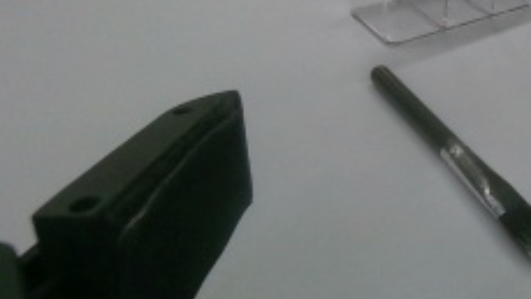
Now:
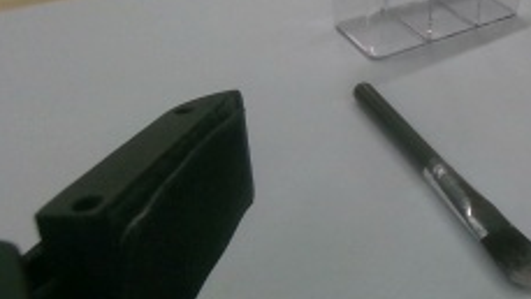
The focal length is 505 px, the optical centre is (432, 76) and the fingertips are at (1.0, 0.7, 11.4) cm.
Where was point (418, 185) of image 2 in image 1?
[435, 165]
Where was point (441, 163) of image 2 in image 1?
[458, 143]
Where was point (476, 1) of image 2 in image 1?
out of view
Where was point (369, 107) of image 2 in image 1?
[387, 90]
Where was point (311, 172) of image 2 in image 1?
[328, 152]
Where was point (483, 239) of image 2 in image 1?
[501, 217]
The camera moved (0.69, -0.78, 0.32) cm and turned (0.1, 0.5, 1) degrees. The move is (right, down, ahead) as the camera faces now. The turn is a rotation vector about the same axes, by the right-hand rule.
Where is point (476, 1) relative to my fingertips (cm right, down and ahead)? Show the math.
Same point in image 1: out of view, so can't triangulate
Estimated depth ≈ 34.2 cm
Right of the camera = (x − centre x) × depth / focal length = (476 − 432) × 34.2 / 505 = 3.0 cm
Down from the camera = (y − centre y) × depth / focal length = (1 − 76) × 34.2 / 505 = -5.1 cm
Offset = (right, down, depth) − fingertips = (3.0, -5.1, 34.2) − (1.0, 0.7, 11.4) = (2.0, -5.8, 22.8) cm
Would the fingertips close on that exact spot? no
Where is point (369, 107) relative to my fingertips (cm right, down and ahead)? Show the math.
Same point in image 1: (387, 90)
Lens distortion: small
Corrected for the turn = (387, 90) rotated by (-0.1, -0.5, -1) degrees = (383, 92)
Disparity in y = 92 − 107 = -15 px
Pixels from centre = 92 − 76 = 16 px
Depth = (focal length × move down − pixels from centre × move ahead) / disparity = (505 × (-0.78) − 16 × 0.32) / (-15) = (-393.9 − 5.12) / (-15) = -399.02 / (-15) = 26.6 cm
Right of the camera = (x − centre x) × depth / focal length = (369 − 432) × 26.6 / 505 = -3.3 cm
Down from the camera = (y − centre y) × depth / focal length = (107 − 76) × 26.6 / 505 = 1.6 cm
Offset = (right, down, depth) − fingertips = (-3.3, 1.6, 26.6) − (1.0, 0.7, 11.4) = (-4.3, 0.9, 15.2) cm
Would the fingertips close on that exact spot? no
